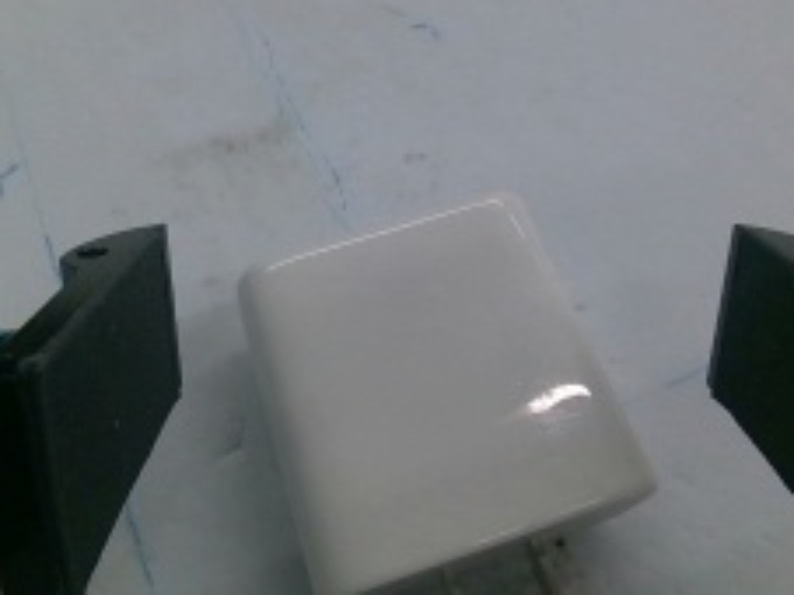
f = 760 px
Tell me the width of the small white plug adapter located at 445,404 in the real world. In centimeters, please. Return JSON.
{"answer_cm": 4.6}
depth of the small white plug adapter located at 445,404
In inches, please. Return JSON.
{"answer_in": 4.0}
